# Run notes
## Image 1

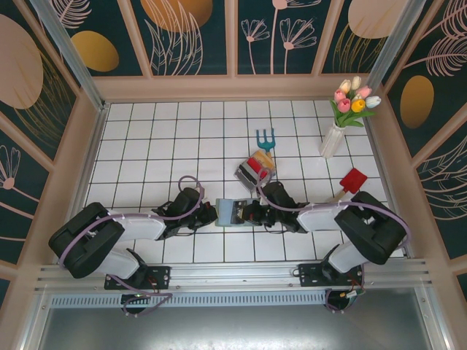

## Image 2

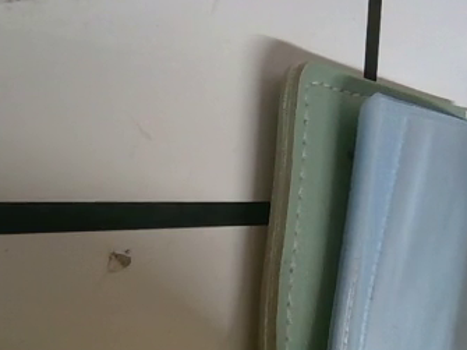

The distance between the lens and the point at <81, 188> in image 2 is 7.4 centimetres.
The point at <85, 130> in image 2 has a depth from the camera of 7.4 centimetres.
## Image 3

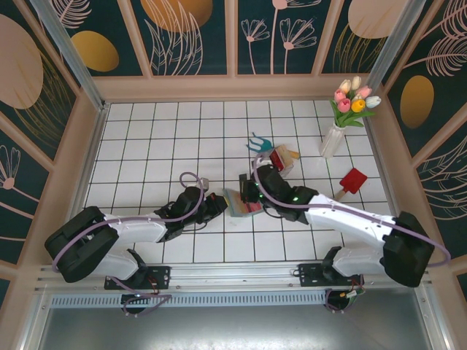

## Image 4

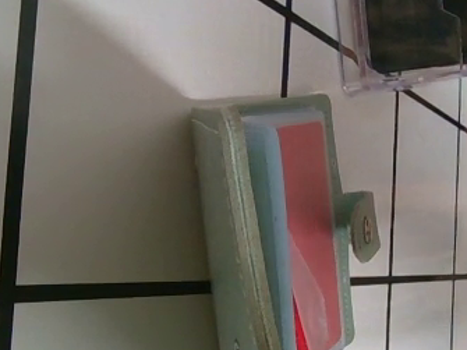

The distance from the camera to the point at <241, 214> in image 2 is 9.0 centimetres.
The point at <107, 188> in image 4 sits 14.4 centimetres from the camera.
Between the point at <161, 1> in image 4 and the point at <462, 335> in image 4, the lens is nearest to the point at <161, 1> in image 4.
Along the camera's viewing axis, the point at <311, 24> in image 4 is 22.2 centimetres out.
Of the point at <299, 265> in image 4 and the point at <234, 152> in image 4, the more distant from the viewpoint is the point at <299, 265> in image 4.
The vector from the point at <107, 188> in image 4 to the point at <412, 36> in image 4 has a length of 15.1 centimetres.
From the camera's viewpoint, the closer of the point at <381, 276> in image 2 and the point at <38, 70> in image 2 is the point at <38, 70> in image 2.
